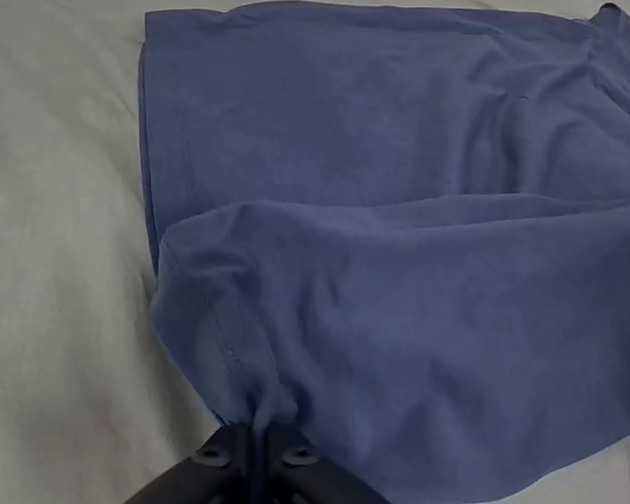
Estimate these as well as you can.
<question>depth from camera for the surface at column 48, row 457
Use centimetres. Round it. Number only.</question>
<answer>12</answer>
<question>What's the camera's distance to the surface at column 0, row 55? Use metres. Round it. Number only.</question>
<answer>0.24</answer>
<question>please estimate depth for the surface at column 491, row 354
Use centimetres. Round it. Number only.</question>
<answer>16</answer>
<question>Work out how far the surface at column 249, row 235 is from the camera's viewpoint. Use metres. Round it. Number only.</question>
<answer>0.16</answer>
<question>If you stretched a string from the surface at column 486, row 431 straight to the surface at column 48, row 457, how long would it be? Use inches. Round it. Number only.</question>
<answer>6</answer>
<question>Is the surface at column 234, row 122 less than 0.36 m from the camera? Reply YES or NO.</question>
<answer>YES</answer>
